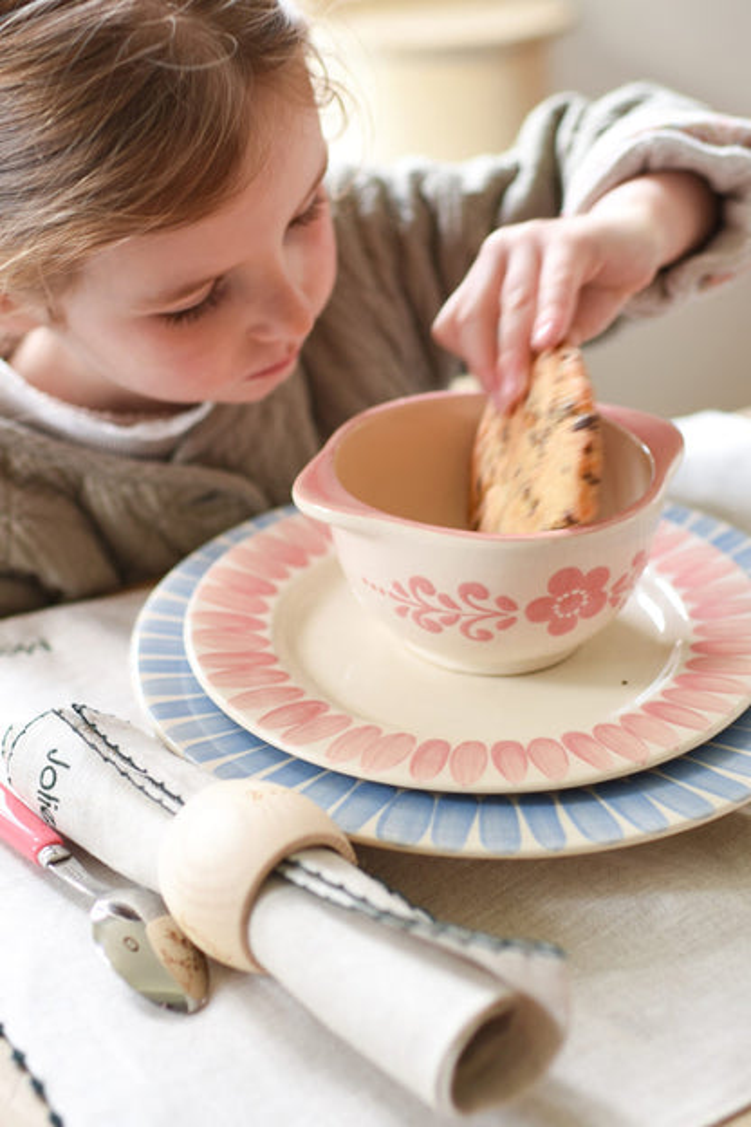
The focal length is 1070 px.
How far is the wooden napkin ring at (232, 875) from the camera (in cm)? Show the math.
Endpoints: (307, 799), (185, 937)
Actual size ≈ 6.6 cm
Apparent size = sqrt((307 - 185)^2 + (937 - 799)^2) = 184 px
Depth = focal length * actual size / apparent size = 1070 * 6.6 / 184 = 38.4 cm
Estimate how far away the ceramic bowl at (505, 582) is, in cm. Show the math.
Endpoints: (291, 492), (664, 492)
Actual size ≈ 17.7 cm
Apparent size = 664 - 291 = 373 px
Depth = focal length * actual size / apparent size = 1070 * 17.7 / 373 = 50.8 cm
